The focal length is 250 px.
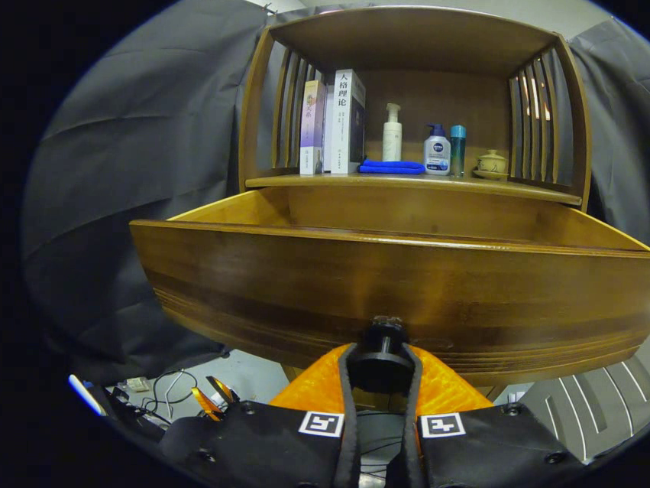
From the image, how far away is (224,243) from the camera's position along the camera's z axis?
6.43 inches

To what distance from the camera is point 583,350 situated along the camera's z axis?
0.100 meters

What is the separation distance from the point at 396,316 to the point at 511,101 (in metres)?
0.708

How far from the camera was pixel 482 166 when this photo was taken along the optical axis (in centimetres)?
47.3

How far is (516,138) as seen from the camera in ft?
1.449

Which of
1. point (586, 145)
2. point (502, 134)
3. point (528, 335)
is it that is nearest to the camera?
point (528, 335)

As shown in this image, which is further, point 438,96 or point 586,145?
point 438,96

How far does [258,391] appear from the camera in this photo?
0.806 meters

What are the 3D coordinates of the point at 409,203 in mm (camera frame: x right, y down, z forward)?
(142, -81, 409)

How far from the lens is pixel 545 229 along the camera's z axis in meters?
0.290

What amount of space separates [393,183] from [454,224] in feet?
0.539

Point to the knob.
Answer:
(381, 346)

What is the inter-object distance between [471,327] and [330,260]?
0.102 metres

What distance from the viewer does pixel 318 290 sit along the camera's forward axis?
15.3 cm

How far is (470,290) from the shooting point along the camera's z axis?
122 mm

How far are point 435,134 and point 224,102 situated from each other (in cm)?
83.0

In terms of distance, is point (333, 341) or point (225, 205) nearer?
point (333, 341)

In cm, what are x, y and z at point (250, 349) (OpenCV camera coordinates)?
(-6.8, 9.9, 18.9)
